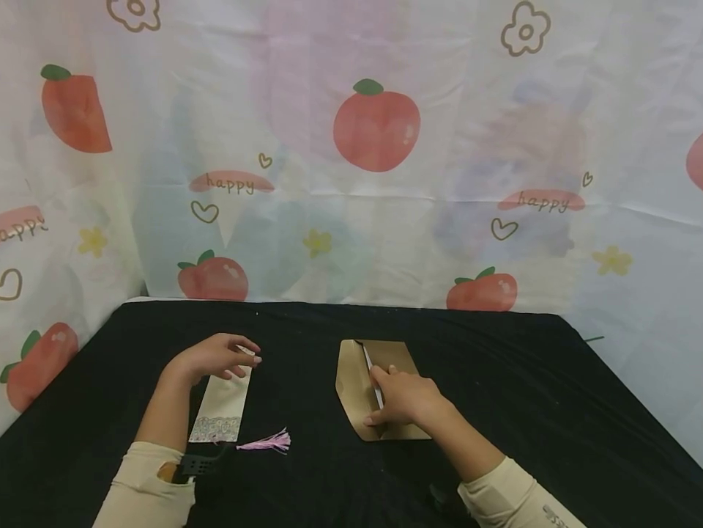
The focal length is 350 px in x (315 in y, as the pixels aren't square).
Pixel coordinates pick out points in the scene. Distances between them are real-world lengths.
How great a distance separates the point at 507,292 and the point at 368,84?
56.5 cm

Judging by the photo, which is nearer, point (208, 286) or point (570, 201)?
point (570, 201)

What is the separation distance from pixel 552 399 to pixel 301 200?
1.942 ft

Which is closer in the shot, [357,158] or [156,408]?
[156,408]

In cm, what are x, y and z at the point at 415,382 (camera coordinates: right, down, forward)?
(9.0, 18.5, 50.4)

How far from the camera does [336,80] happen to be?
0.58 m

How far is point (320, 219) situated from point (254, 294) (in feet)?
0.85

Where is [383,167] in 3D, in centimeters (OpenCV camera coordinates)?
(5.8, -20.0, 66.3)

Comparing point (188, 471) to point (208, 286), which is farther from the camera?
point (208, 286)

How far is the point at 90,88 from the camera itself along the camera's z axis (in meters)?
0.62

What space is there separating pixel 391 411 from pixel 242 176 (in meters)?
0.52

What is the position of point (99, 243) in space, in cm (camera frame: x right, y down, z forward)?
(-51.9, -4.8, 69.9)

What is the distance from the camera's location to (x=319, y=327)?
0.72m

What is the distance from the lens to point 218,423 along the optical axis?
1.719 feet

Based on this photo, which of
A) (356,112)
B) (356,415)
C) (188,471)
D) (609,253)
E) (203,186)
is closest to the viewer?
(188,471)

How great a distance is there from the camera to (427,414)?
1.452 ft

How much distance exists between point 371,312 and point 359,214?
252 millimetres

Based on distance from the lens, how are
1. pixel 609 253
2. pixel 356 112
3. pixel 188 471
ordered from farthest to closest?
1. pixel 609 253
2. pixel 356 112
3. pixel 188 471

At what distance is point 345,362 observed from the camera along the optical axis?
64.4 centimetres

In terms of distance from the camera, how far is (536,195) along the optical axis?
0.70m

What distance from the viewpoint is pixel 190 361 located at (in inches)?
17.84

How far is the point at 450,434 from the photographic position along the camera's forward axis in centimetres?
42.3

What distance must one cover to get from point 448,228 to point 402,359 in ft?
0.99
